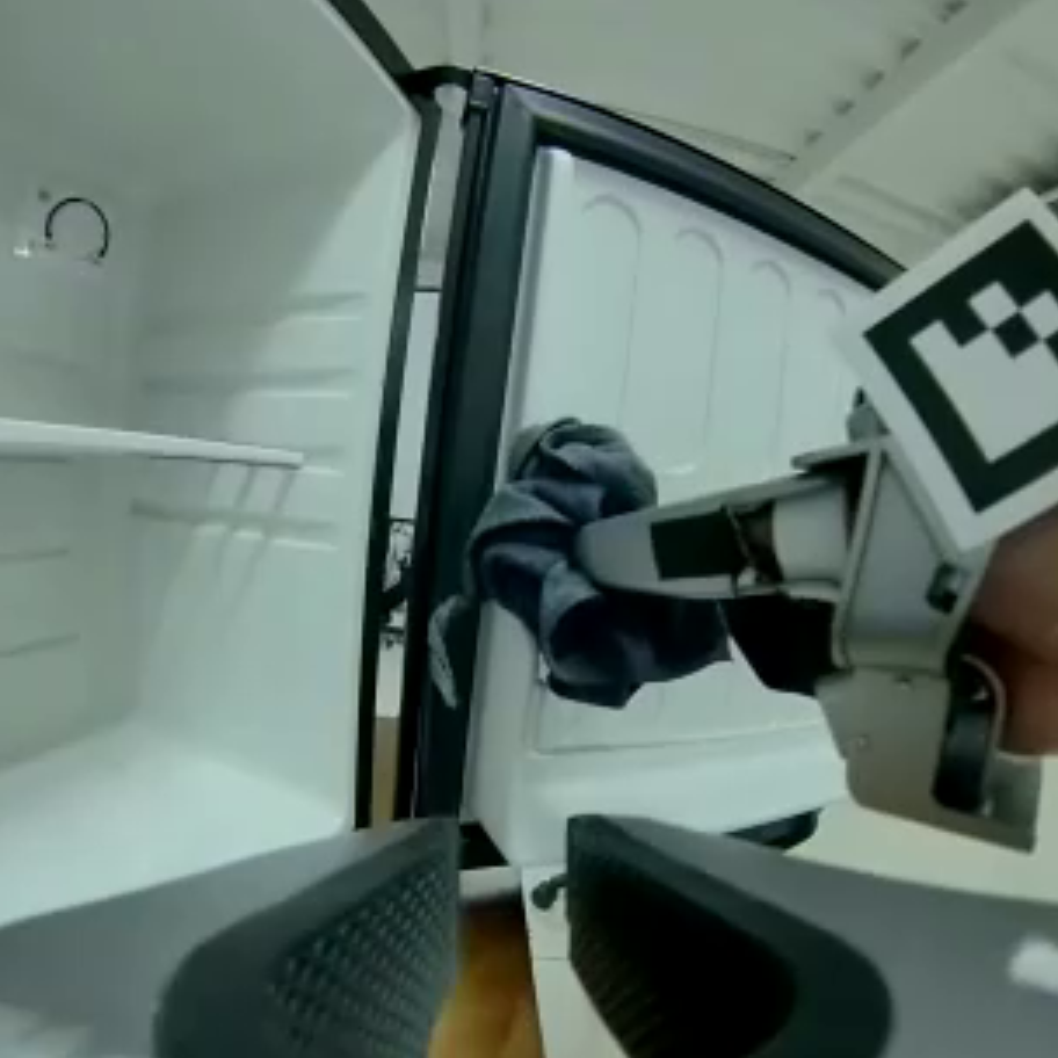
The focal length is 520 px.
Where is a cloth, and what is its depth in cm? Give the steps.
Position in the image: (603, 642)
Edge pixels: (501, 485), (604, 706)
Size in pixels = √((604 - 501)² + (706 - 485)²) = 244 px
Physical size ≈ 10.3 cm
Distance from the camera = focal length · physical size / size in pixels = 520 · 10.3 / 244 = 22.0 cm
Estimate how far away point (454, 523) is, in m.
0.25
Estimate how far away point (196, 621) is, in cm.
30.2
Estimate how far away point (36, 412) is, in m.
0.25
